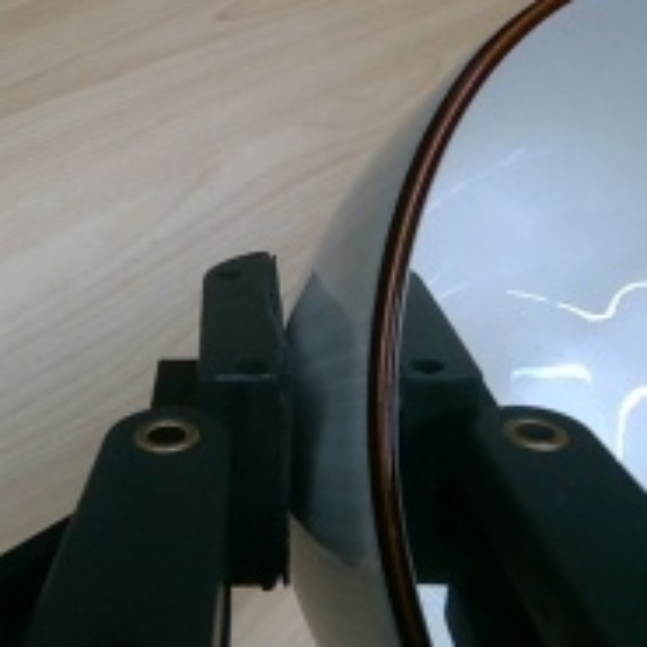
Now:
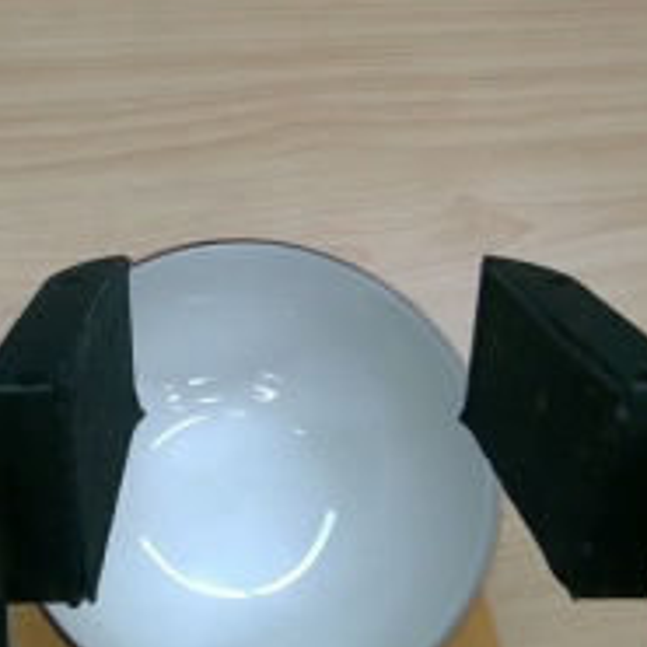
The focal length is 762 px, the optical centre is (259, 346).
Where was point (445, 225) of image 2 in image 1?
out of view
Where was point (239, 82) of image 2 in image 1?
out of view
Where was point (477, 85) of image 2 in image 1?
out of view
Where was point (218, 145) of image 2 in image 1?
out of view
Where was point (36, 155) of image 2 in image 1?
out of view
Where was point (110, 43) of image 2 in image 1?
out of view
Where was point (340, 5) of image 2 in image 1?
out of view
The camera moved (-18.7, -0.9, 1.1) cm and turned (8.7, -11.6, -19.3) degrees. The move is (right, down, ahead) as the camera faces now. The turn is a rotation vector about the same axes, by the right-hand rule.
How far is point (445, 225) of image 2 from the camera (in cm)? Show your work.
Match in image 1: out of view, so can't triangulate
Estimated depth ≈ 29.7 cm
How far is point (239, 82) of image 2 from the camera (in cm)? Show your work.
Match in image 1: out of view, so can't triangulate
Estimated depth ≈ 31.5 cm
